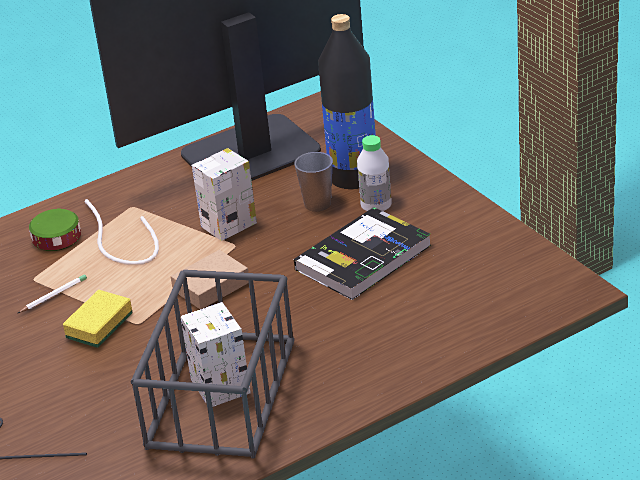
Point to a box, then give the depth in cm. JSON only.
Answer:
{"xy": [224, 194], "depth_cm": 269.8}

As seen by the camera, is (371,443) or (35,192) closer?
(371,443)

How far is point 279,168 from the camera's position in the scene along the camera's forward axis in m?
2.91

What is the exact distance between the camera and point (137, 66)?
2749 millimetres

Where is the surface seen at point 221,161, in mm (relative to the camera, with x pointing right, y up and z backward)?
(-164, 131, -2707)

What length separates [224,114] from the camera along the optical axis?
15.341ft

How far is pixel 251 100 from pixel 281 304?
45.6cm

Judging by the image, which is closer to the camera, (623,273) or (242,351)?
(242,351)

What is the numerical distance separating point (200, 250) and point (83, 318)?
0.27 m

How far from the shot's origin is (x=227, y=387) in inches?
87.76

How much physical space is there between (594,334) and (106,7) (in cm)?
155.9

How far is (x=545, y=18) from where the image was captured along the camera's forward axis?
356.4 centimetres

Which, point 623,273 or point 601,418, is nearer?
point 601,418

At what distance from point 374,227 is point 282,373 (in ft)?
1.24

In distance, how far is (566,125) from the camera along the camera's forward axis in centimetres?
365.0

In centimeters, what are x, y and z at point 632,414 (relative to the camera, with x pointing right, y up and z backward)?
(67.1, -37.4, -349.0)

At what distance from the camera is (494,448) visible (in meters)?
3.44

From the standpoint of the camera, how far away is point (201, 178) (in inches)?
106.22
